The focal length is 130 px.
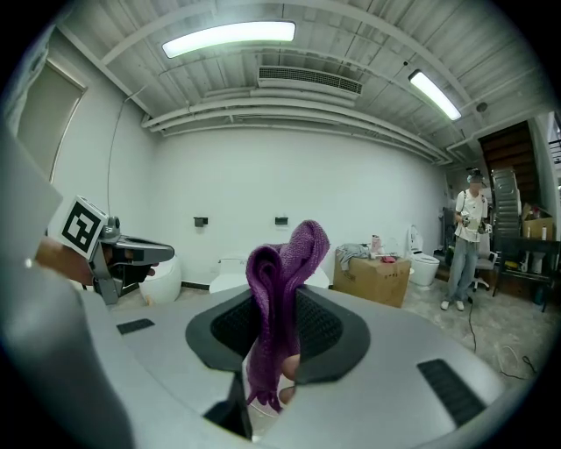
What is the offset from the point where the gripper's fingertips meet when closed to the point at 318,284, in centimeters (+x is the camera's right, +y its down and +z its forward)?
(31.8, 52.1, 97.7)

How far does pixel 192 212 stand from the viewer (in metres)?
1.602

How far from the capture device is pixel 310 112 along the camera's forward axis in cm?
139.8

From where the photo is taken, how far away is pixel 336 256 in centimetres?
173.1

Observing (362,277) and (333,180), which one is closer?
(362,277)

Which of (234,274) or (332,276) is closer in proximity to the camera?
(234,274)

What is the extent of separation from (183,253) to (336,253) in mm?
2171

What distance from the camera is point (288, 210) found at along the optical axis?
170.7 centimetres

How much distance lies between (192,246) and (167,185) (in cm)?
100.1

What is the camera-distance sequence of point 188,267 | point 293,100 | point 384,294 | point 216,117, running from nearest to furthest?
point 384,294
point 293,100
point 216,117
point 188,267

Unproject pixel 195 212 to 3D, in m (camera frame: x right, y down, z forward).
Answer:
(-1.215, -0.103, 1.605)

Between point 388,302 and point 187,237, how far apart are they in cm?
255.4

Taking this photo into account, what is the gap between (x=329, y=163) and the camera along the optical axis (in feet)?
5.740

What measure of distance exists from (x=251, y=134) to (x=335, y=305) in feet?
6.892

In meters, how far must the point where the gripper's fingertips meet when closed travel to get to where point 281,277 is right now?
0.015

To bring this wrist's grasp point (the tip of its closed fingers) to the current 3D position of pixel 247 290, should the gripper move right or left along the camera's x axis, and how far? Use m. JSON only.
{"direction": "left", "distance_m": 0.020}

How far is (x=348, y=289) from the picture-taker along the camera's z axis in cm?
133.9

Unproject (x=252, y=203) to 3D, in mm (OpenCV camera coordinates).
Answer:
(-410, -223, 1669)

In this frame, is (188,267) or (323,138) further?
(323,138)

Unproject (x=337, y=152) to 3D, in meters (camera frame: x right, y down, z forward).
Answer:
(0.813, -1.020, 1.765)

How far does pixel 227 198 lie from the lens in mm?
1642

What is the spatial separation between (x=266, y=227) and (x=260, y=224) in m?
0.082

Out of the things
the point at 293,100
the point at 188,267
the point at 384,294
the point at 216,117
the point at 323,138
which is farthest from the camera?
the point at 323,138

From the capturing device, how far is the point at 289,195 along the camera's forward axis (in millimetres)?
1705

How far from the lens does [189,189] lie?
1.594 m

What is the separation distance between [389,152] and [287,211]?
2.198m

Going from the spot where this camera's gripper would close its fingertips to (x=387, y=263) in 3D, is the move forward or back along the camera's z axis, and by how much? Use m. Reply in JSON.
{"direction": "forward", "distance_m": 0.932}
